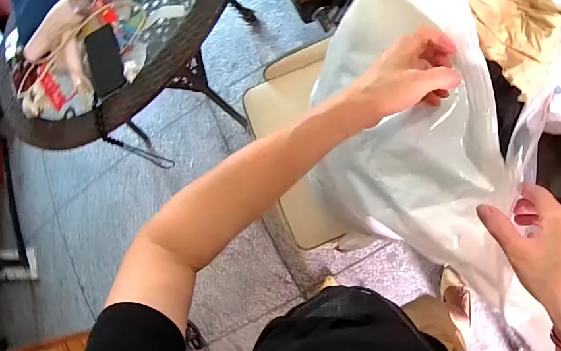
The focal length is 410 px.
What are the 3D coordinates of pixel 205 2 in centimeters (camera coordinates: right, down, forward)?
(-17.9, -35.4, 79.6)

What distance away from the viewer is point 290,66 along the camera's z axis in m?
1.004

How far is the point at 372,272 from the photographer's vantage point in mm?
1301

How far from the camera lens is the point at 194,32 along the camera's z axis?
804 millimetres

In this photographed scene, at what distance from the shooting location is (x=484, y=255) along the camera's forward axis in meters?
0.358

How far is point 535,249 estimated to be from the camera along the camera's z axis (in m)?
0.270

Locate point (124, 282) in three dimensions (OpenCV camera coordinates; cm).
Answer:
(-13.2, 8.0, 30.5)

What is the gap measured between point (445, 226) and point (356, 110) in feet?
0.490

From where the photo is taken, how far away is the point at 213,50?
5.160ft

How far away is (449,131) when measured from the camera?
375mm

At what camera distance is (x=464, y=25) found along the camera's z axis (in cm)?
34.3

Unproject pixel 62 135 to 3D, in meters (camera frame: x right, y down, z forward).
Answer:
(-0.569, -0.103, 0.922)

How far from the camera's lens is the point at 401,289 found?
4.090ft
